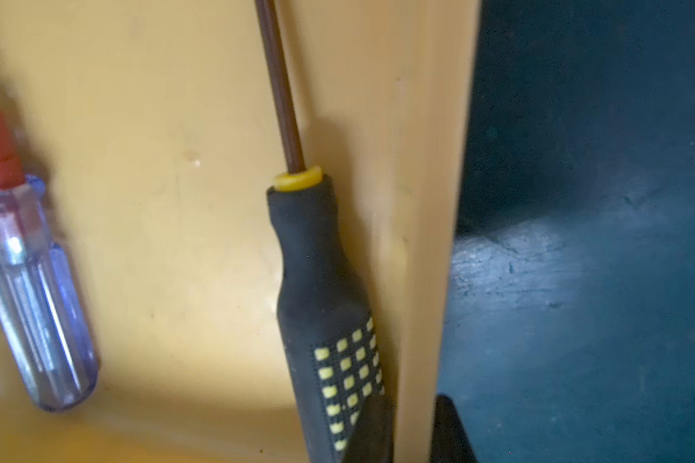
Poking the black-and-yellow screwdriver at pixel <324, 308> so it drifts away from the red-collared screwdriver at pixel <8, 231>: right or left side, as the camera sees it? left
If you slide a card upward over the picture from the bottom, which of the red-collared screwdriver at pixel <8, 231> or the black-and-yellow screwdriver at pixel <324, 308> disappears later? the red-collared screwdriver
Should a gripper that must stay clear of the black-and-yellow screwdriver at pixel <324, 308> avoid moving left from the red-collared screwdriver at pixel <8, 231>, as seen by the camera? no
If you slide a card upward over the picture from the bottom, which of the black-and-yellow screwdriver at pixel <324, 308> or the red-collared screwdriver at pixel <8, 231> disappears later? the red-collared screwdriver
